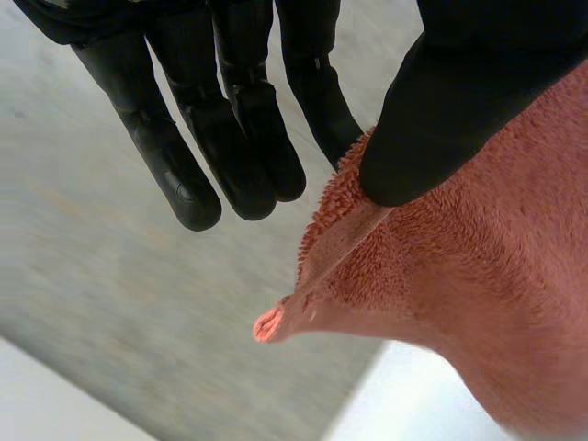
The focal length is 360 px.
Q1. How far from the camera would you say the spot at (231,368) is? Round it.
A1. 24 in

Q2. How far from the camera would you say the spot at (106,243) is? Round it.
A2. 24 in

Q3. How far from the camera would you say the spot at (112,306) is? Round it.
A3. 23 in

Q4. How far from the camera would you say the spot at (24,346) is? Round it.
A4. 22 in

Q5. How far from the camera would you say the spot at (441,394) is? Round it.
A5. 18 in

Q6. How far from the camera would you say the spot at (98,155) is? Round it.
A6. 24 in

